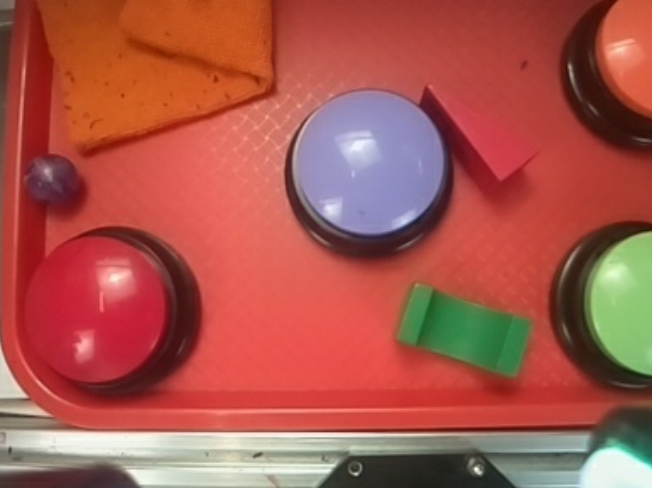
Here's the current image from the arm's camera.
For the ball at <54, 181>, the width is 1.0 inches.
The scene depth at the ball at <54, 181> is 10.8 inches.
